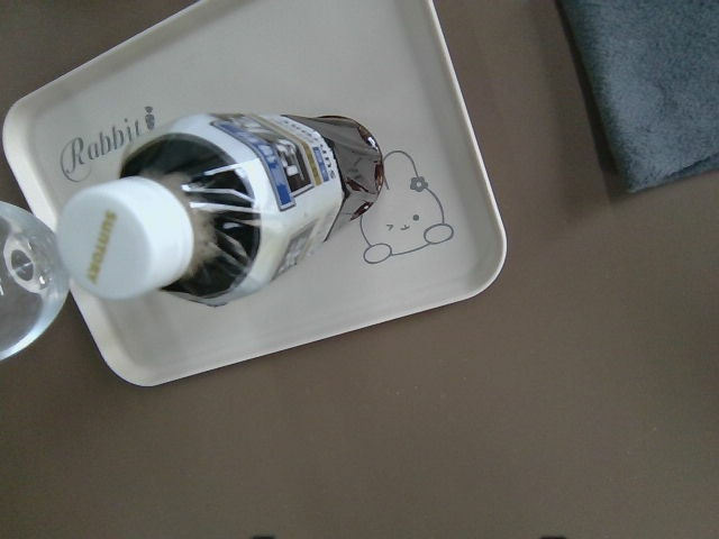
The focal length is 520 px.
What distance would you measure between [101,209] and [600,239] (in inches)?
10.72

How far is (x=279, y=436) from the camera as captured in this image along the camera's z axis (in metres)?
0.396

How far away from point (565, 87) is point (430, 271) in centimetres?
13.1

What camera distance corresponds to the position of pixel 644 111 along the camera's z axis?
0.270 m

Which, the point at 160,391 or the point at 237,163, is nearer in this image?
the point at 237,163

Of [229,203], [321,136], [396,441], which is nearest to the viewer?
[229,203]

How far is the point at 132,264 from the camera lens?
126 mm

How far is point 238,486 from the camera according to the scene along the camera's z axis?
16.49 inches

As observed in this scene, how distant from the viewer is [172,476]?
1.418 ft

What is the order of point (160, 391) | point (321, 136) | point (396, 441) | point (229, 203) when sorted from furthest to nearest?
point (160, 391)
point (396, 441)
point (321, 136)
point (229, 203)

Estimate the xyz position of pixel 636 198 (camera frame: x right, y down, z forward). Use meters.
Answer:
(0.157, -0.040, 0.295)

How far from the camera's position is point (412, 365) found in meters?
0.355

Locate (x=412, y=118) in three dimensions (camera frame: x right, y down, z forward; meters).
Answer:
(0.031, -0.089, 0.309)

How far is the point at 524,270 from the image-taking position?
32.0 cm

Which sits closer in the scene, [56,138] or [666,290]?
[666,290]

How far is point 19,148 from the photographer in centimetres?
36.8

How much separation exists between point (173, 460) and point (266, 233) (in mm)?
342

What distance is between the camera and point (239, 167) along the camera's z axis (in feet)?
0.492

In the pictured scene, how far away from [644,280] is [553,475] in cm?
14.7

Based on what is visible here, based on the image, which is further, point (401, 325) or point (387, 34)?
point (401, 325)

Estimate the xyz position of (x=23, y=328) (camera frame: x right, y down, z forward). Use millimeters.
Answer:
(-149, 27, 229)

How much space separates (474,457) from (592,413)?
85mm

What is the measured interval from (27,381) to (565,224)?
441mm
